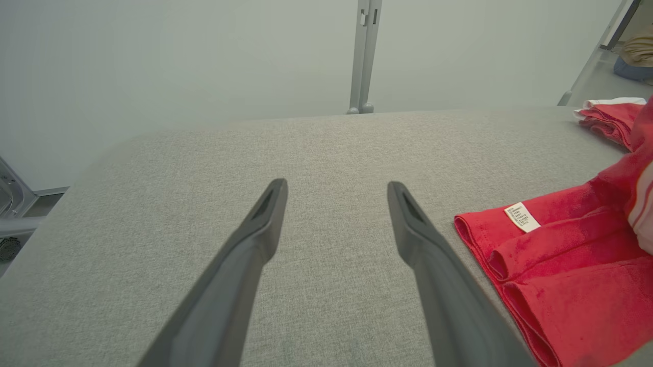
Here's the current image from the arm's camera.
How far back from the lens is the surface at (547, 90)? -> The picture puts the surface at (547, 90) at a depth of 914 mm.
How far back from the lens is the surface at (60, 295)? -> The picture puts the surface at (60, 295) at a depth of 201 mm.
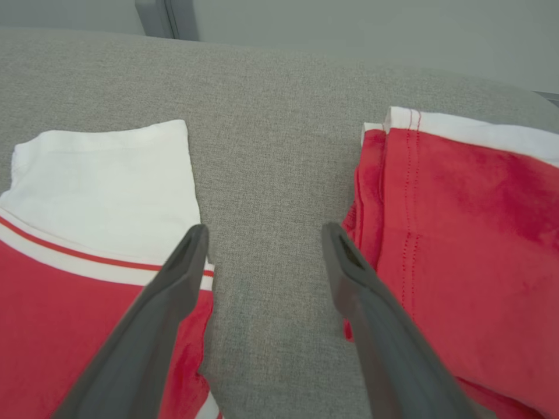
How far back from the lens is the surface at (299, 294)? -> The picture puts the surface at (299, 294) at a depth of 173 mm.
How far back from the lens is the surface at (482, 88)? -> The picture puts the surface at (482, 88) at a depth of 265 mm.
